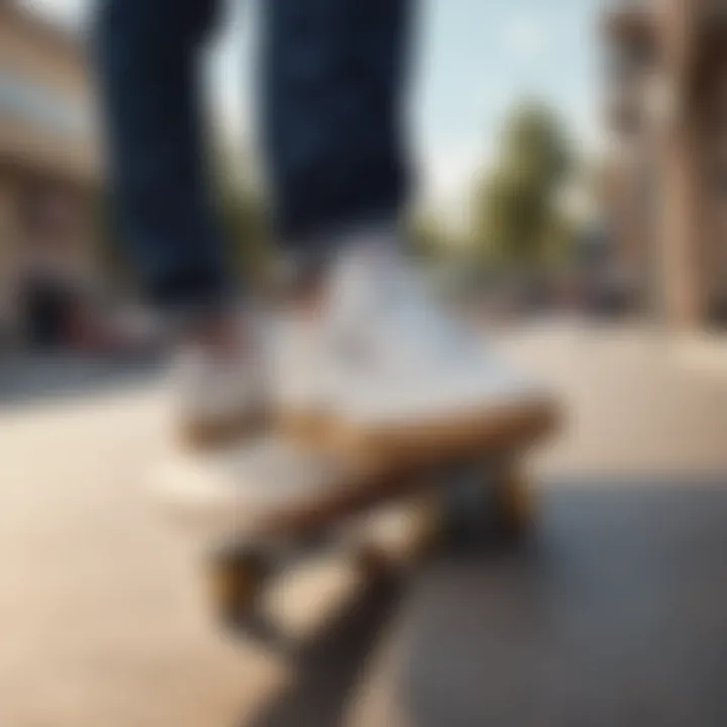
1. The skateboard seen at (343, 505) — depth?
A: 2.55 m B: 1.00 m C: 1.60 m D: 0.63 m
C: 1.60 m
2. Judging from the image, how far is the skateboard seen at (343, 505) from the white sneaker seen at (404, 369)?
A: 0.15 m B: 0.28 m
A: 0.15 m
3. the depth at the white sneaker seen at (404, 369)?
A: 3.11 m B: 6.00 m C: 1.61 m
C: 1.61 m
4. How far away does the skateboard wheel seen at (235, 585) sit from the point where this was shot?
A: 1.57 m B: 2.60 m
A: 1.57 m
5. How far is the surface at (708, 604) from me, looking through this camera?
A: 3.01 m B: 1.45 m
B: 1.45 m
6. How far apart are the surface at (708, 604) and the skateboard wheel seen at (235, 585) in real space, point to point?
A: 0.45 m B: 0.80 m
A: 0.45 m
